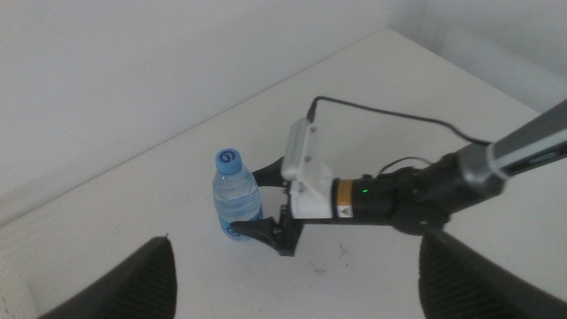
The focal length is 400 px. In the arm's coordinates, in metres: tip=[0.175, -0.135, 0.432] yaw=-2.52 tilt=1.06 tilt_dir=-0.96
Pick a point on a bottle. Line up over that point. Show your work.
Bottle: at (236, 198)
Spot straight below the gripper: below the image
Offset right in the image ≈ -0.065 m
Offset up in the image ≈ 0.246 m
Image right, in the arm's axes = (cos(yaw), sin(yaw)) = (cos(-2.52), sin(-2.52)) = (-0.813, -0.582)
Image up, in the arm's axes = (-sin(yaw), cos(yaw)) = (0.582, -0.813)
Move = offset right × image right + offset up × image up = -0.065 × (-0.813, -0.582) + 0.246 × (0.582, -0.813) = (0.196, -0.162) m
Target = tip + move = (0.175, -0.135) + (0.196, -0.162) = (0.371, -0.297) m
Length of the move = √(0.196² + (-0.162)²) = 0.254 m
Already lined up (within 0.02 m)? 0.254 ≥ 0.02, so no
